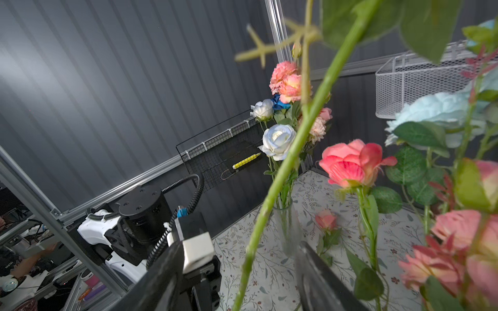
<question>How far away from the fingertips is the coral rose at pixel 350,163? Tell me briefly.</question>
<answer>The fingertips are 18.4 cm from the coral rose at pixel 350,163.</answer>
